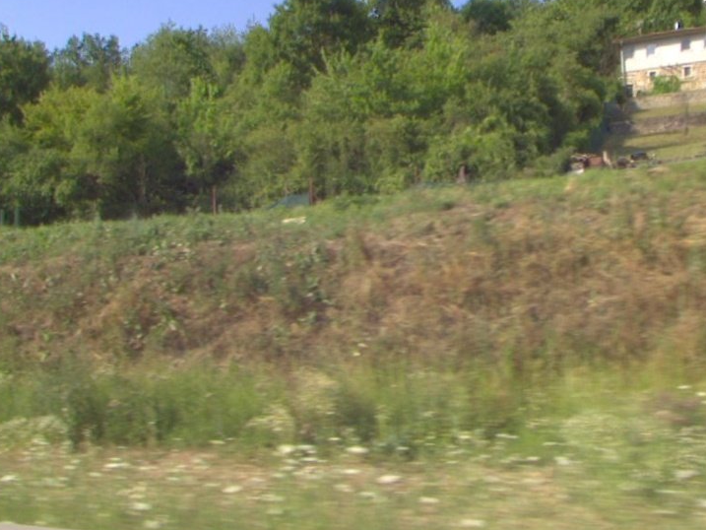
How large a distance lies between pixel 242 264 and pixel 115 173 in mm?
27082

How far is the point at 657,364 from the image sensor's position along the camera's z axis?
16.6 metres

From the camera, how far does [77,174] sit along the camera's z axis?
47662mm

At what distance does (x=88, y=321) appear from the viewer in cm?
2173

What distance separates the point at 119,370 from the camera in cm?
1799

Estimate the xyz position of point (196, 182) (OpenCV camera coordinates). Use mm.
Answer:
(-8266, -4066, 51678)

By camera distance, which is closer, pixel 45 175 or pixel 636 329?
pixel 636 329

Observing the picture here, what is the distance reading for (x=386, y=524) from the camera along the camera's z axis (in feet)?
22.3

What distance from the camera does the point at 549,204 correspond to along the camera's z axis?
77.1 feet

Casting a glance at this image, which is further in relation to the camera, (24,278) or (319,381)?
(24,278)

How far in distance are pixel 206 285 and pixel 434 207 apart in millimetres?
6052

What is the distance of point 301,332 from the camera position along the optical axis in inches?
802

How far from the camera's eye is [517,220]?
22.7m

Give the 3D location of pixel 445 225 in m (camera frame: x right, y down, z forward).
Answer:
(2.19, -0.89, 23.16)

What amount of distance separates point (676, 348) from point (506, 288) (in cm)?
407

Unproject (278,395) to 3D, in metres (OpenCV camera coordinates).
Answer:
(-1.36, 2.27, 17.38)

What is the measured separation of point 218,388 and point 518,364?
549 centimetres

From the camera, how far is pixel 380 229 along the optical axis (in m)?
23.9

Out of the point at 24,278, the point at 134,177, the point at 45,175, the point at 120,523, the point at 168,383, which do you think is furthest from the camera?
the point at 134,177

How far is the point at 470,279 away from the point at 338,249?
4610 mm

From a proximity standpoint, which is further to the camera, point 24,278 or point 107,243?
point 24,278

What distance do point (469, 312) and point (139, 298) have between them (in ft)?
26.3

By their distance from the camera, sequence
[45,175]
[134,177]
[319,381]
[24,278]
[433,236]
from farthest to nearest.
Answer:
[134,177] → [45,175] → [24,278] → [433,236] → [319,381]
